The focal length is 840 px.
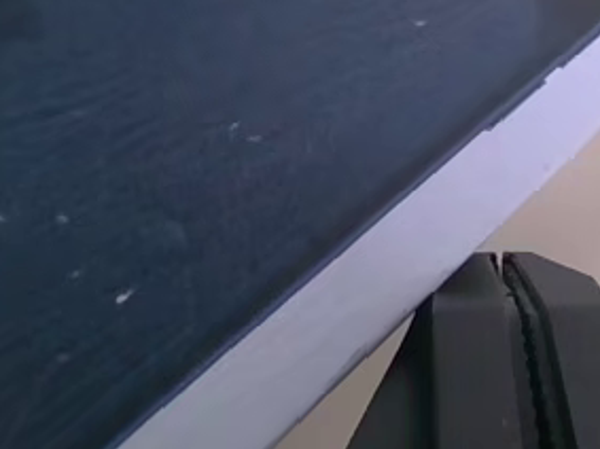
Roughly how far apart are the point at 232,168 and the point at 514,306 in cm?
3.1

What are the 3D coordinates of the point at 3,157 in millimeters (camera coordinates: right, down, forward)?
(-27, -6, 83)

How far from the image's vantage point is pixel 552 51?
10.1cm

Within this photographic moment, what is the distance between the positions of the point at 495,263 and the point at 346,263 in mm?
17

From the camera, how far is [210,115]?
89 mm

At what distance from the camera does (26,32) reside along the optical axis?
0.09 metres

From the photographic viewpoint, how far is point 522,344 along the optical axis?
0.07 metres

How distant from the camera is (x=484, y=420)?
0.211 feet

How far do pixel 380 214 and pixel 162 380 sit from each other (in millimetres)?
27

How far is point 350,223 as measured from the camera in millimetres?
87

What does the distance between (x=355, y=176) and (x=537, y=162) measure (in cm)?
2.2

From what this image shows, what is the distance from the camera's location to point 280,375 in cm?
8.1

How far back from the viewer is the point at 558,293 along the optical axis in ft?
0.25

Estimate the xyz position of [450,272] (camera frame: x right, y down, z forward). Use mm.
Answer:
(16, 5, 86)

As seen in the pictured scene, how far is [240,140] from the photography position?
88mm

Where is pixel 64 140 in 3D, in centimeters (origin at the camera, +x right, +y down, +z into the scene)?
(-2.2, -0.8, 8.4)

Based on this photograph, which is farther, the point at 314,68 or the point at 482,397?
the point at 314,68

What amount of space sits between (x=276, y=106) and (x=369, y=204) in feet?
0.05
